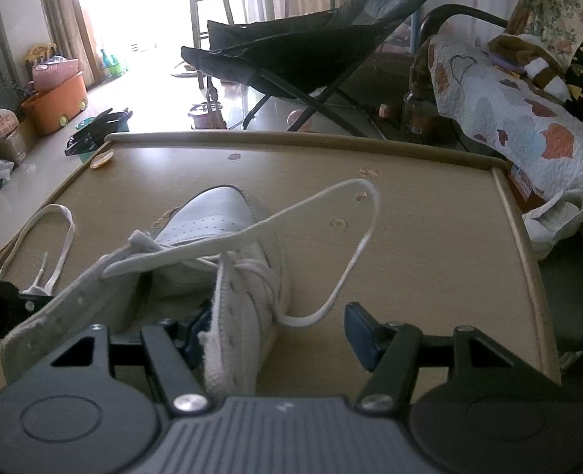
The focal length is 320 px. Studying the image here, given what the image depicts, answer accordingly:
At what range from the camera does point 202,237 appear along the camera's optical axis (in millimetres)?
155

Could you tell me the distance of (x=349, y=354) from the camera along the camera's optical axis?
6.47 inches

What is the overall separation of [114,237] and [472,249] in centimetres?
28.8

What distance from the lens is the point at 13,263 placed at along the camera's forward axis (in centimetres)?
22.9

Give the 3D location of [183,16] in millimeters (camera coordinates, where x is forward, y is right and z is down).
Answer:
(2614, -1110, -2300)

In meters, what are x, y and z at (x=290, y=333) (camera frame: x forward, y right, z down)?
(0.177, -0.001, 0.055)

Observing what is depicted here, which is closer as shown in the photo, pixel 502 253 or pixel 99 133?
pixel 502 253

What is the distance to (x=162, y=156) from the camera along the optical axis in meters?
0.330

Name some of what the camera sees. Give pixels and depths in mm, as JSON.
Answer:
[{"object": "sneaker", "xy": [219, 221], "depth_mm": 165}, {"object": "dark folding chair", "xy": [309, 45], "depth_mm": 722}, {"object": "quilt-covered sofa", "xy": [523, 118], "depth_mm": 572}]

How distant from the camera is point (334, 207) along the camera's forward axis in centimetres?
24.9

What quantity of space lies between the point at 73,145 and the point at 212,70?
57.1 centimetres

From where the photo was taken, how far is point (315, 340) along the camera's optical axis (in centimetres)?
17.2

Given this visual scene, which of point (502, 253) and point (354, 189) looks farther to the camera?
point (354, 189)

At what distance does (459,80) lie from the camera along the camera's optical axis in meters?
0.816

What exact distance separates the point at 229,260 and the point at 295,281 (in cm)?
9.2

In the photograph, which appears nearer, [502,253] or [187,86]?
[502,253]

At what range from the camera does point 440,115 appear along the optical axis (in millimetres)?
1082

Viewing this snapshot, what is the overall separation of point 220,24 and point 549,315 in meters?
1.286
